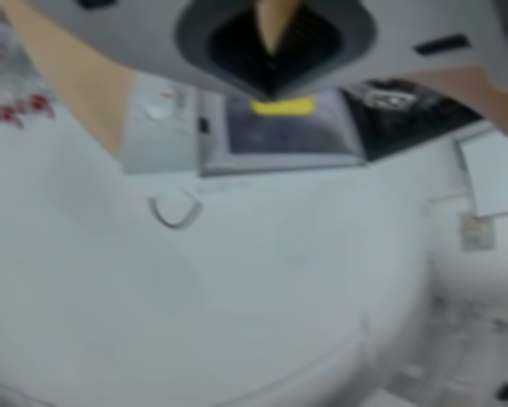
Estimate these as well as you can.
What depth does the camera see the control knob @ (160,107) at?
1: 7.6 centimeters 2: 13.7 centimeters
2: 13.7 centimeters
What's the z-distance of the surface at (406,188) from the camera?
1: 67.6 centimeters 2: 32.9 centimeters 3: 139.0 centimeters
3: 139.0 centimeters
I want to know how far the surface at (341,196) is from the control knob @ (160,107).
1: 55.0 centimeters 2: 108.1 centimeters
2: 108.1 centimeters
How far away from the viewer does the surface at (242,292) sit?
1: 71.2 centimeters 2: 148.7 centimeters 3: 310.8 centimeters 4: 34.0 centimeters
1: 71.2 centimeters
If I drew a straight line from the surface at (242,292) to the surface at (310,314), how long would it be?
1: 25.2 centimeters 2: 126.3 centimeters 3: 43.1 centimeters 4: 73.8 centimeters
3: 43.1 centimeters
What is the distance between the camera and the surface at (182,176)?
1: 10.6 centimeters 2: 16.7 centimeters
2: 16.7 centimeters
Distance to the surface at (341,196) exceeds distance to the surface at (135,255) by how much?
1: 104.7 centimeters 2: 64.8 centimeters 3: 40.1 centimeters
3: 40.1 centimeters
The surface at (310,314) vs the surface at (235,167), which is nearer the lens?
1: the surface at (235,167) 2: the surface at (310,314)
1: the surface at (235,167)
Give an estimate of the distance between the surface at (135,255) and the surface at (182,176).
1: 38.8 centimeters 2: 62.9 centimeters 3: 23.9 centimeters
2: 62.9 centimeters
